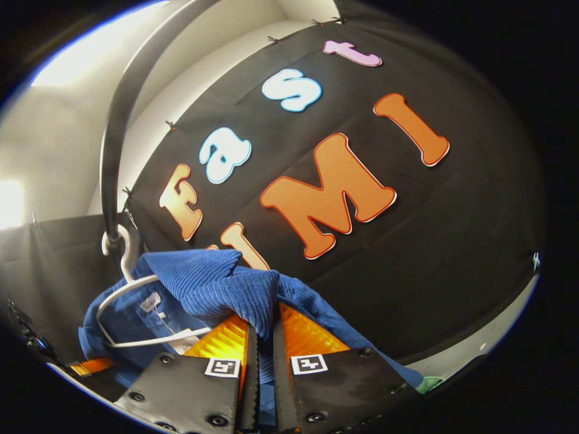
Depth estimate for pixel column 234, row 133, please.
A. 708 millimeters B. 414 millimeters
A
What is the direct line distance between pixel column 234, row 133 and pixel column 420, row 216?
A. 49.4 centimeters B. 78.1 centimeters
B
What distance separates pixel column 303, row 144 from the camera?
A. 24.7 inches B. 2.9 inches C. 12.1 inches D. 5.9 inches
A
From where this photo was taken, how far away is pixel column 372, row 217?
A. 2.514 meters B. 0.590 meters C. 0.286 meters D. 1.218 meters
B
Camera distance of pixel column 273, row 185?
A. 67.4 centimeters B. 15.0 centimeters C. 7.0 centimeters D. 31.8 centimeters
A
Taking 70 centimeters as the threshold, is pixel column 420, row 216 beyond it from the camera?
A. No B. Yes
A
